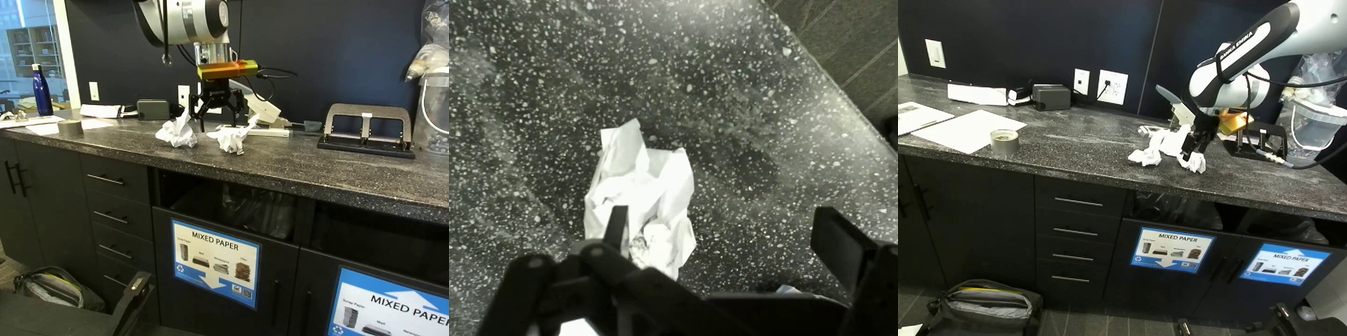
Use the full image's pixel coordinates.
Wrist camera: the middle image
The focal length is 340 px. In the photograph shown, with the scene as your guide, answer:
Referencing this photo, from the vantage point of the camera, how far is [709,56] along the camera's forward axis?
205mm

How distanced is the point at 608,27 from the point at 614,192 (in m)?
0.101

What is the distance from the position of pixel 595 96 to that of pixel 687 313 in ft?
0.553

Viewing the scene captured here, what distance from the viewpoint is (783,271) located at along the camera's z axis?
258 millimetres

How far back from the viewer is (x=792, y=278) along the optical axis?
25.9 cm

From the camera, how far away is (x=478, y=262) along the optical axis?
10.73 inches

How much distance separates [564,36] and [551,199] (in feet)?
0.372

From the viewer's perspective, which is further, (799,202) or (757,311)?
(799,202)

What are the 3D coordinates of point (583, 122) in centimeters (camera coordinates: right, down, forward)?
(-6.0, -3.0, 22.5)

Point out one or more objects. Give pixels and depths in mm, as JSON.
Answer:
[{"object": "wad", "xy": [646, 187], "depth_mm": 175}]

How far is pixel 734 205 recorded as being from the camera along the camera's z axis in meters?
0.240

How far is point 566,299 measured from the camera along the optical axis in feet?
0.357

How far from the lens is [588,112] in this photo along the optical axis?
0.222m

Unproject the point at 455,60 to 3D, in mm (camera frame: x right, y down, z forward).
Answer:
(-140, -69, 214)

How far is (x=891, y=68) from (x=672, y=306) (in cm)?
116.1

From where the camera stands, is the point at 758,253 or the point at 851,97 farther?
the point at 851,97

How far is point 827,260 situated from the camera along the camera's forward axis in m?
0.150

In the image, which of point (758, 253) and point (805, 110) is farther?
point (758, 253)
